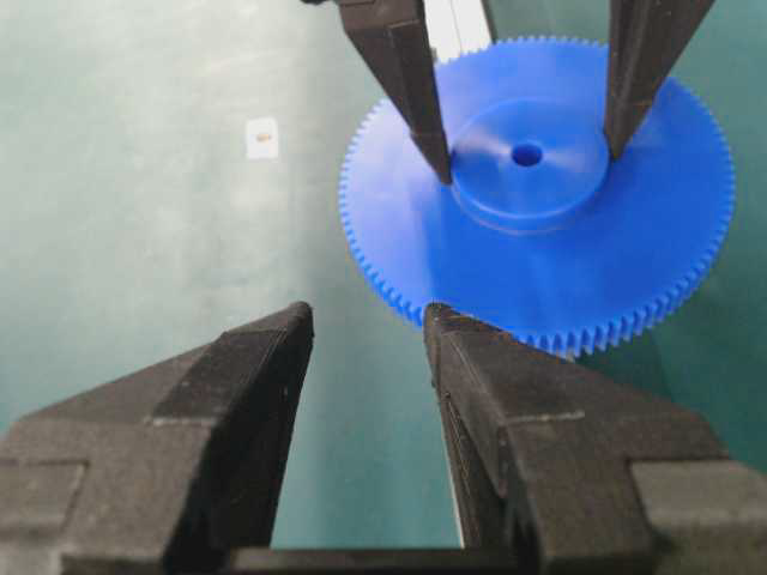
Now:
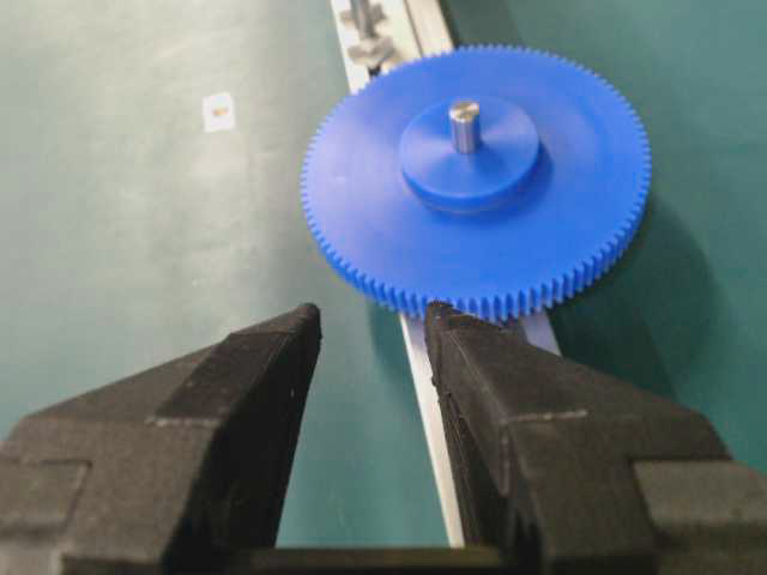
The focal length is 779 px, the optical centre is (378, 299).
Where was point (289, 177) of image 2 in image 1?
[330, 216]
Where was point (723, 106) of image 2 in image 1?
out of view
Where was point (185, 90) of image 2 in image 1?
[229, 110]
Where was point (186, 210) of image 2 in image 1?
[224, 239]
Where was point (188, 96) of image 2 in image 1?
[232, 117]
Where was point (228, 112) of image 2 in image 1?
[272, 139]
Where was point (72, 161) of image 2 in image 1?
[110, 174]
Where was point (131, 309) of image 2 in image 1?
[162, 340]
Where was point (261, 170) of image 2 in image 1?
[303, 205]
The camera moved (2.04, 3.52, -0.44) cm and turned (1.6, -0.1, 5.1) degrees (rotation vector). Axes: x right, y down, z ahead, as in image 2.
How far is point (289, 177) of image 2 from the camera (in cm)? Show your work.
In image 1: (330, 216)
Lens distortion: small
Corrected for the turn = (330, 216) rotated by (-1.6, 0.1, -5.1) degrees = (325, 242)
Shift in y = 242 - 177 = 65 px
Pixels from centre = 242 - 299 = -57 px
Depth = (focal length * move down - pixels from centre * move ahead) / shift = (779 * 3.52 - (-57) * (-0.44)) / 65 = (2742.08 - 25.08) / 65 = 2717 / 65 = 41.8 cm
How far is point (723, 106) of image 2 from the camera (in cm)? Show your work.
In image 1: out of view, so can't triangulate
Depth by eye ≈ 39.5 cm
